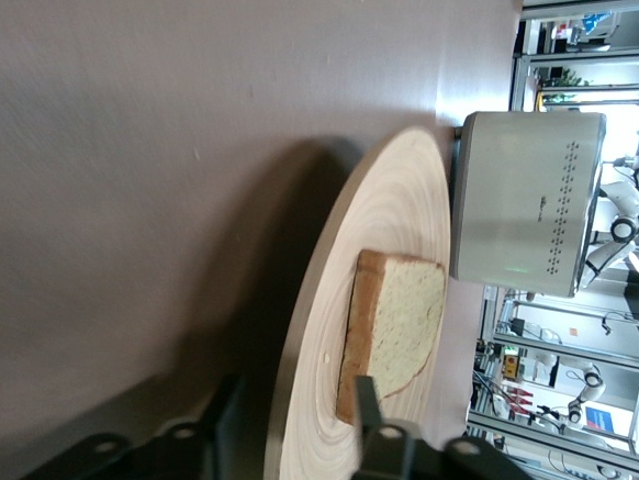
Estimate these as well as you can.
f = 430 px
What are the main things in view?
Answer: Bread, a round wooden board, a toaster, a tabletop, gripper fingers and robot arms
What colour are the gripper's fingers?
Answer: The gripper's fingers are black.
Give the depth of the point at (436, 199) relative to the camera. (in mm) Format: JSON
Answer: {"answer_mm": 359}
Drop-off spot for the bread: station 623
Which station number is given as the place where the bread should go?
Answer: The bread should go to station 623.
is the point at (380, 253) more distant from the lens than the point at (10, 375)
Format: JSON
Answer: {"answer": true}
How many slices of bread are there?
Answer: There is one slice of bread.
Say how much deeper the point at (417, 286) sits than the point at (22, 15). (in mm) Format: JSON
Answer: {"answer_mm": 210}
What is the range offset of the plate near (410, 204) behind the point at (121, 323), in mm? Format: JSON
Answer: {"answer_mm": 178}
